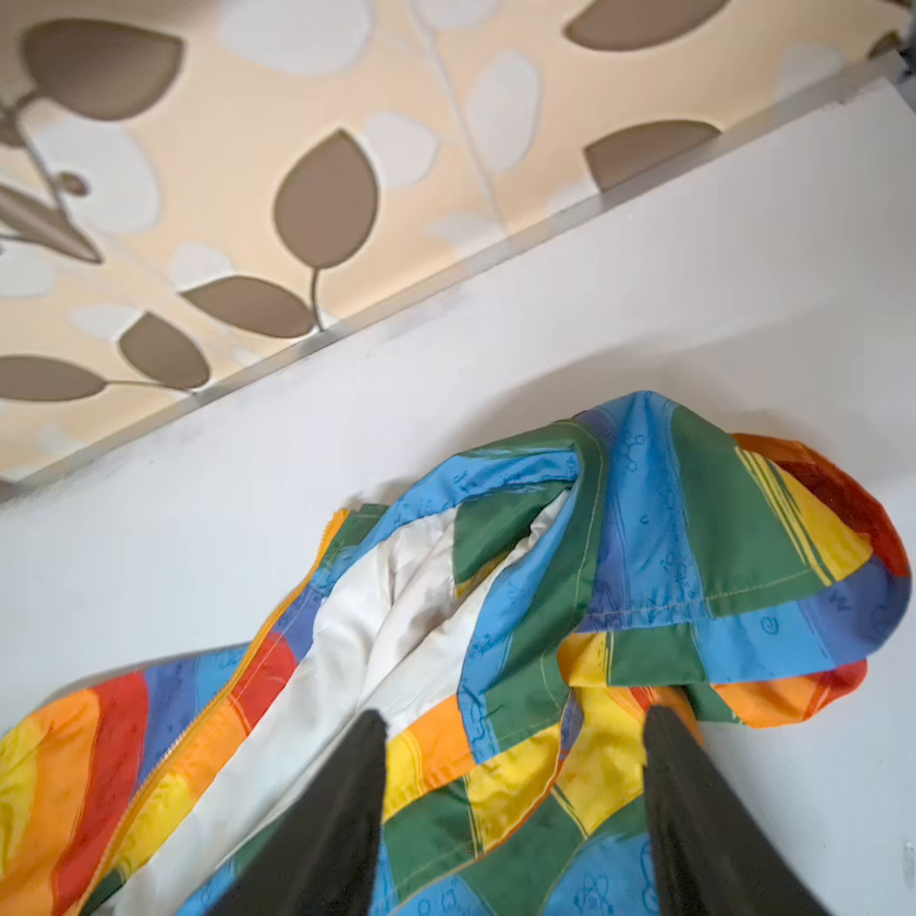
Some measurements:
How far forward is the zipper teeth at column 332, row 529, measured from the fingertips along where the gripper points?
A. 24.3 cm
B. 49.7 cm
A
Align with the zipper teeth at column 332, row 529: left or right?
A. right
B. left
B
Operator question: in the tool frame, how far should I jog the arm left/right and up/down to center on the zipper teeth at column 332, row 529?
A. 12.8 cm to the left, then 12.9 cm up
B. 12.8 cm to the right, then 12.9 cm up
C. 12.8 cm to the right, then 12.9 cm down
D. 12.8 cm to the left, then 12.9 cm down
D
